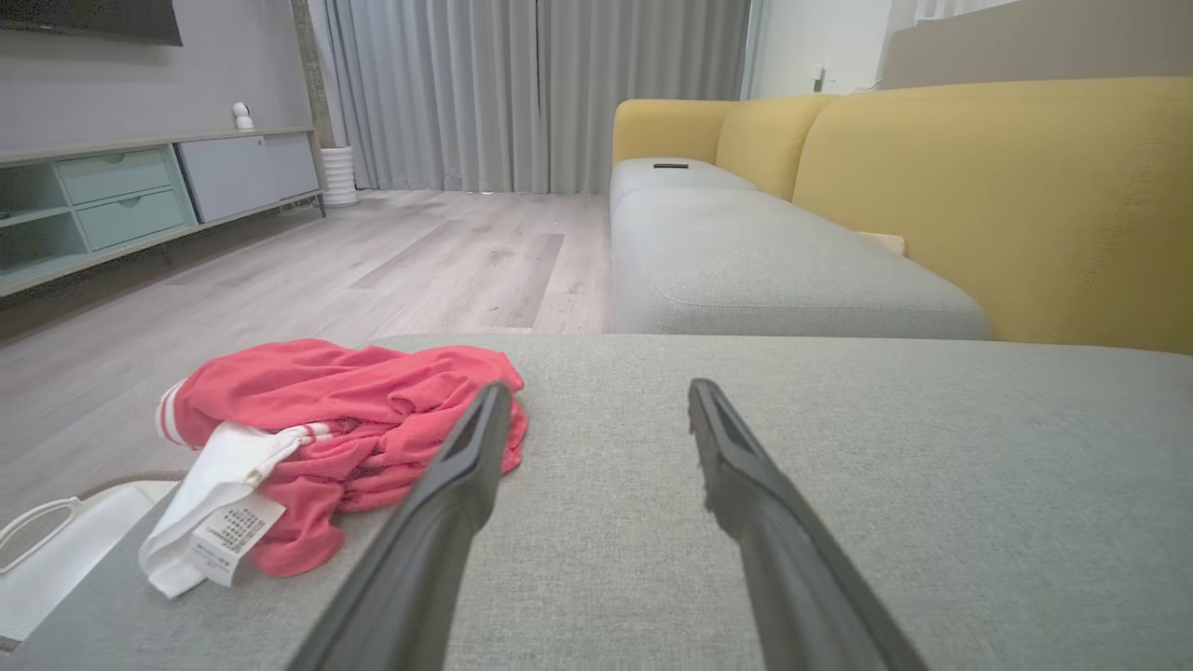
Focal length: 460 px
6 centimeters of clearance, enough for the sewn label at (x=238, y=523)? Reply YES or NO.
Answer:
YES
Order the grey cushion at (x=983, y=458) and the sewn label at (x=238, y=523) by distance to the camera: which is closest?
Answer:
The sewn label sits closer.
